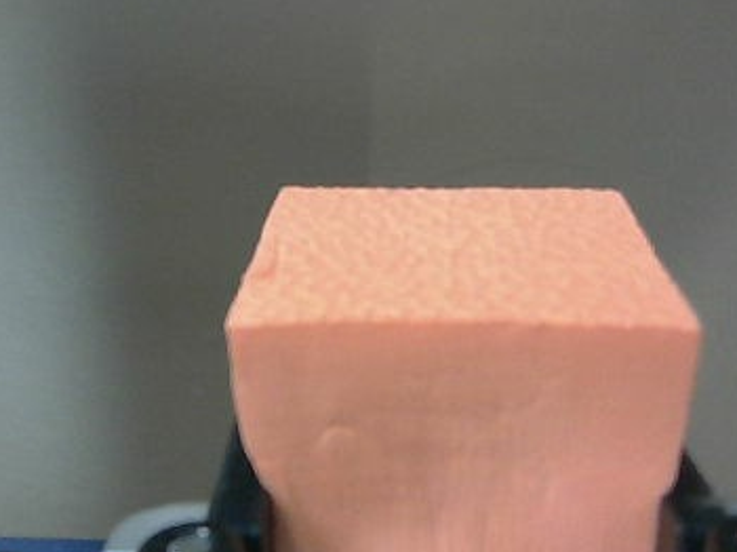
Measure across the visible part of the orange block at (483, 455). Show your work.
Actual size ≈ 5.3 cm
Opposite edges: (249, 455), (679, 455)
Apparent size = 679 - 249 = 430 px
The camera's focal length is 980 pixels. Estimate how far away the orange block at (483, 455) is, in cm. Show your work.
Distance = focal length × actual size / apparent size = 980 × 5.3 / 430 = 12.1 cm
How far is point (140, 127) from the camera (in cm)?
20.6
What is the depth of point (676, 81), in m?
0.203
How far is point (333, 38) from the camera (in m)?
0.201
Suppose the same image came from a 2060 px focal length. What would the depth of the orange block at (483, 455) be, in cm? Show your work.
Distance = focal length × actual size / apparent size = 2060 × 5.3 / 430 = 25.4 cm
